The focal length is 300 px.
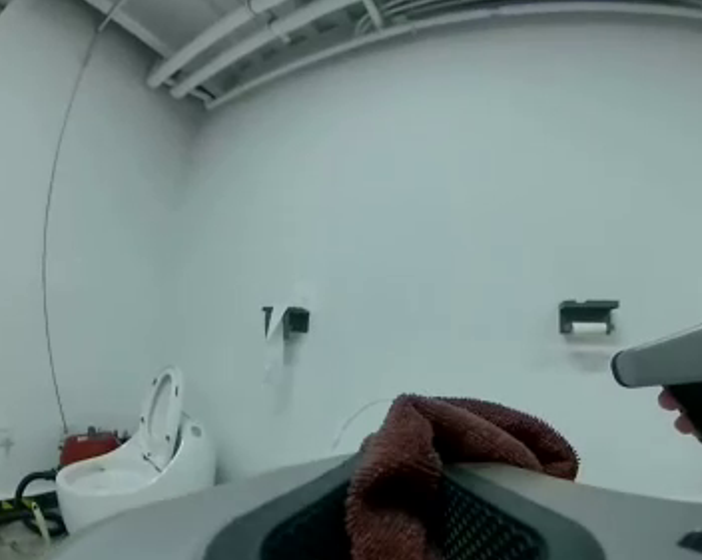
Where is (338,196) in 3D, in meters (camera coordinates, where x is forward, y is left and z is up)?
(1.338, 0.062, 0.374)

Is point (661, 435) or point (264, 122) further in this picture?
point (264, 122)

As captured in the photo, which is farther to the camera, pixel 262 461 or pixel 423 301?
pixel 262 461

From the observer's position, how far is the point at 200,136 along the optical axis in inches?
81.37

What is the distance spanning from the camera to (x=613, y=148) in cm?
82.3

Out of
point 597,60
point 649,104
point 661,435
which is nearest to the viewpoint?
point 661,435

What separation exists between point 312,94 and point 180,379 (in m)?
1.58

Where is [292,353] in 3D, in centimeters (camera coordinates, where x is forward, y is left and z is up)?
(128.8, 26.0, -31.8)

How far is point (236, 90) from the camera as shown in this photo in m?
1.81

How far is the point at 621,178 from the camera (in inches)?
31.38

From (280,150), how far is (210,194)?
562 millimetres

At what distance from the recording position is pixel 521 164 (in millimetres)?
982

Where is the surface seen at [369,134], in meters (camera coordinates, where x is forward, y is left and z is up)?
(1.333, -0.075, 0.674)

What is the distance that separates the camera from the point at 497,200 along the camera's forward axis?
100.2 cm

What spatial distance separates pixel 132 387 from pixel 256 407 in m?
0.92

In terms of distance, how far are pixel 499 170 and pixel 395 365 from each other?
833 mm

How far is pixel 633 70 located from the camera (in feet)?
2.66

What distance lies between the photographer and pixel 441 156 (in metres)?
1.14

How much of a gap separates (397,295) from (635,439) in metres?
0.97

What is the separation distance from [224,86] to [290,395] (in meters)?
2.19

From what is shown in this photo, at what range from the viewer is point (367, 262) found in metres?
1.20

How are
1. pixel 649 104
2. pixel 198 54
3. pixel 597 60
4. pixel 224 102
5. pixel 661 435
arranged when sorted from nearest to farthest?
pixel 661 435
pixel 649 104
pixel 597 60
pixel 198 54
pixel 224 102

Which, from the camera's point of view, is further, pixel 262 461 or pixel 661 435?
pixel 262 461
